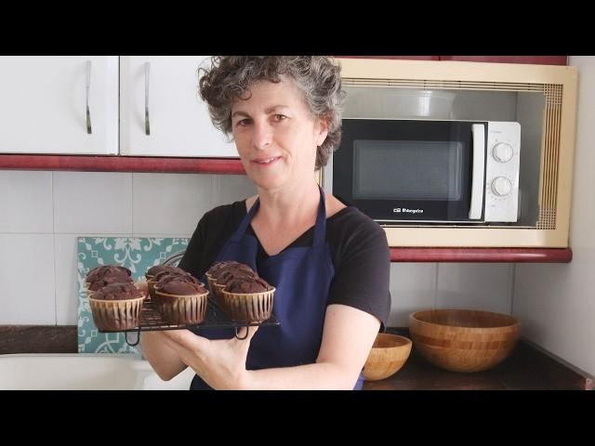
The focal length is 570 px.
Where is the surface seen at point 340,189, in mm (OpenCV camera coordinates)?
(102, -80, 1345)

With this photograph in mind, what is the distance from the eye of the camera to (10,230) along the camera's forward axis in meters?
1.59

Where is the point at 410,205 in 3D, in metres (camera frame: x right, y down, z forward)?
(0.27, -0.04, 1.35)

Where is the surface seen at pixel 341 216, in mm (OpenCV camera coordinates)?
(76, -12, 986)

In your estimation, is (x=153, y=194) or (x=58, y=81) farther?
(x=153, y=194)

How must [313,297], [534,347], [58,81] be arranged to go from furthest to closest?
[534,347] → [58,81] → [313,297]

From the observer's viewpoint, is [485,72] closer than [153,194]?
Yes

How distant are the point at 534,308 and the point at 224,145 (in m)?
0.95

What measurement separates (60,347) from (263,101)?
41.4 inches

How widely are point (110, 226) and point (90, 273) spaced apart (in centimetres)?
70

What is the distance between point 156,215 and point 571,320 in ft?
3.65

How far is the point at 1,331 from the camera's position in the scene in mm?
1582

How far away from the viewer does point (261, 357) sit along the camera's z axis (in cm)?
96

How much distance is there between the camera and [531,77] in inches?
53.1

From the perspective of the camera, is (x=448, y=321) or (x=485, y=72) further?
(x=448, y=321)

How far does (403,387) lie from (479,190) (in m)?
0.50

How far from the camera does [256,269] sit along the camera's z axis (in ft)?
3.28

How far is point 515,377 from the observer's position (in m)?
1.43

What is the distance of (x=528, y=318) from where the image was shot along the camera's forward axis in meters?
1.59

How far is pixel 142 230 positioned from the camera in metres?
1.60

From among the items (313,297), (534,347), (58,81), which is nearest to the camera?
(313,297)

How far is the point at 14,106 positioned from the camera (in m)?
1.27

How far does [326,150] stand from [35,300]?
3.24 feet
